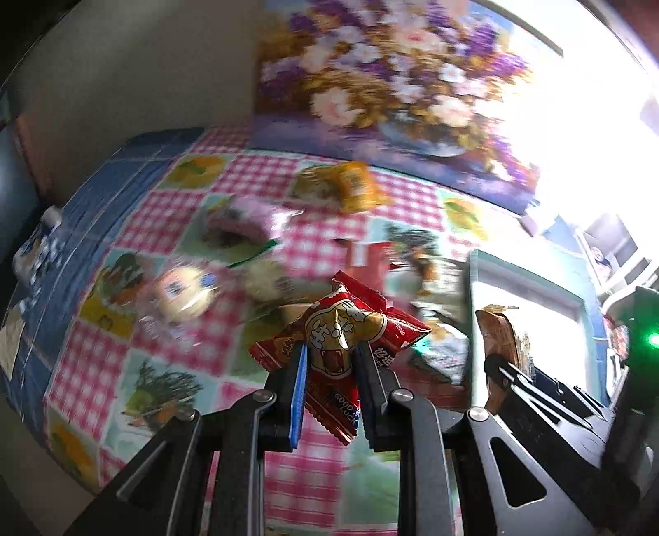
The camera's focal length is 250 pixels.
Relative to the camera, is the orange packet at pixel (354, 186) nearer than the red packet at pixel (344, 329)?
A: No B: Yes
A
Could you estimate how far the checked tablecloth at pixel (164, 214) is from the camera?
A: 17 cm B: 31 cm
B
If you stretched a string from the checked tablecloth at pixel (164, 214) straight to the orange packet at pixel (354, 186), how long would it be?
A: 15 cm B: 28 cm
B
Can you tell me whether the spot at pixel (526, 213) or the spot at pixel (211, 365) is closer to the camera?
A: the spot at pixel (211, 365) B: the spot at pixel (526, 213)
A
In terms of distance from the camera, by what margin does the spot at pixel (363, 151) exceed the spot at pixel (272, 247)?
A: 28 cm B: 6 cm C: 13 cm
C
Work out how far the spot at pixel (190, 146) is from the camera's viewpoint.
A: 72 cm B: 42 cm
B
